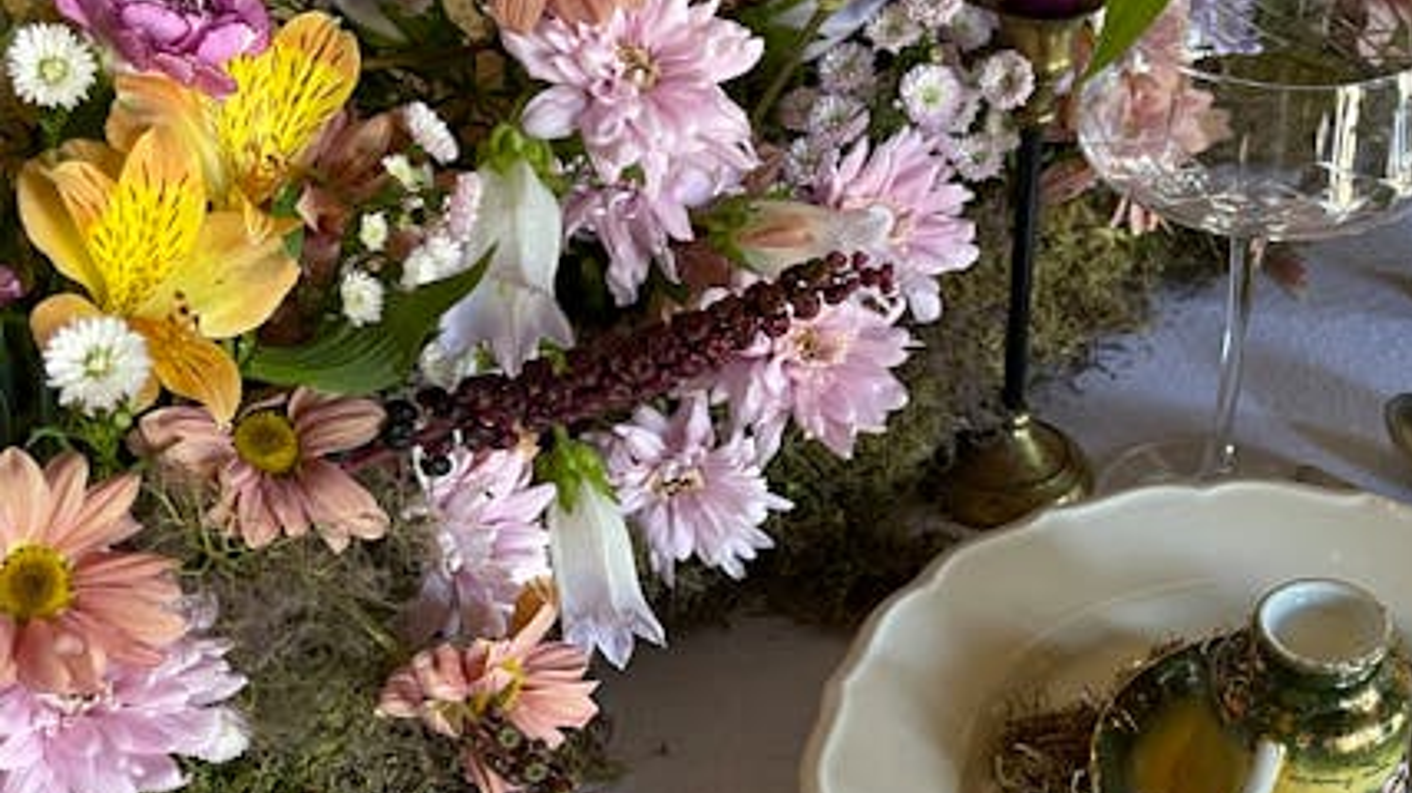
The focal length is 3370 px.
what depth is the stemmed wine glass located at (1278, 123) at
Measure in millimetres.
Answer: Around 826mm.
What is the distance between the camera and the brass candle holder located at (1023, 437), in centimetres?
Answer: 87.4cm, roughly.
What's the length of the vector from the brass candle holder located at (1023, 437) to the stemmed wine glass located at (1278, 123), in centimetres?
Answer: About 10.6cm apart.
